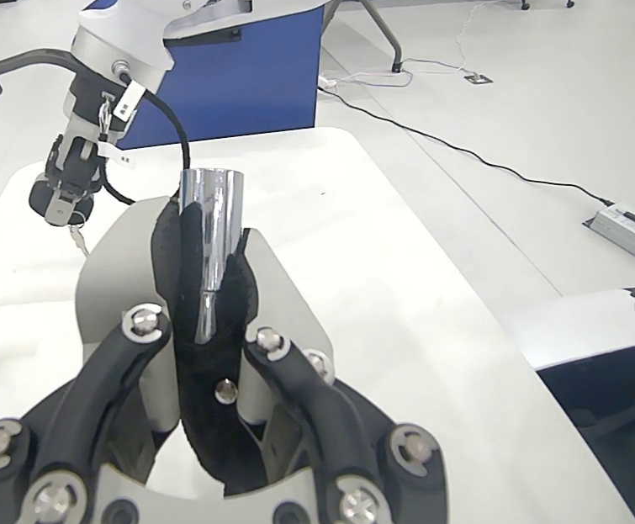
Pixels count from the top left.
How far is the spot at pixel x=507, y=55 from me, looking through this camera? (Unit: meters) It's roughly 2.868 meters from the lens.
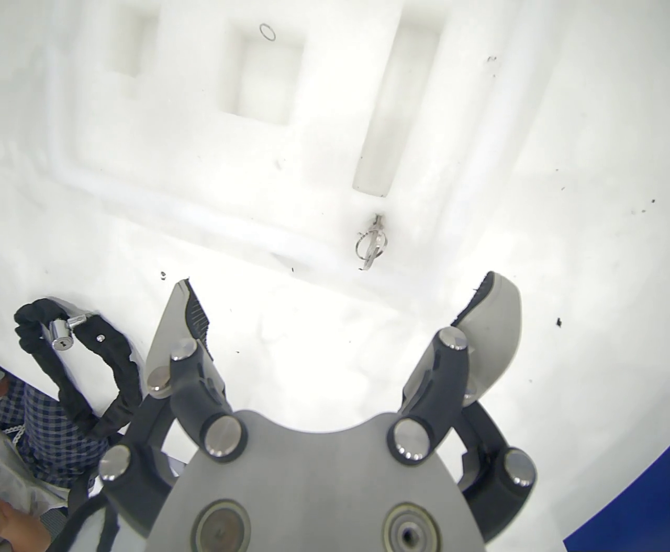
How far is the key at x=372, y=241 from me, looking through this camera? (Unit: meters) It's roughly 0.158 meters from the lens.
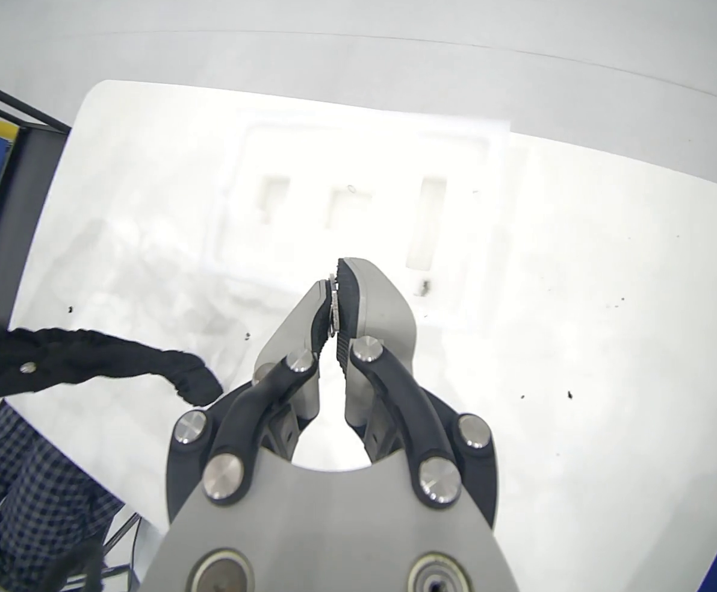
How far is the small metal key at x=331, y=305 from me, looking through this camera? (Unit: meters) It's roughly 0.111 meters from the lens.
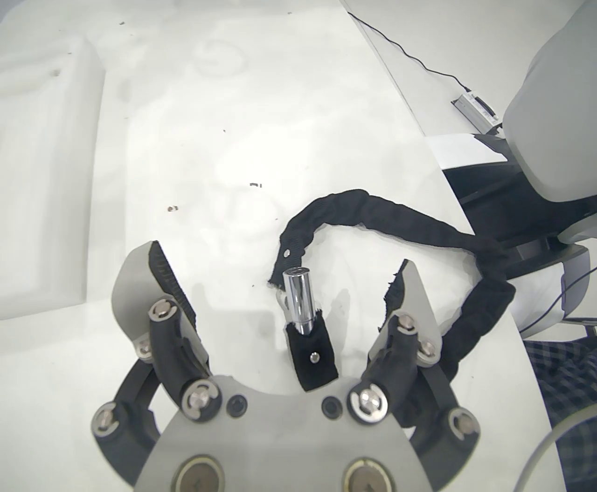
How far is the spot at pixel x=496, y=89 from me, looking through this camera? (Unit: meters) It's roughly 1.308 meters from the lens.
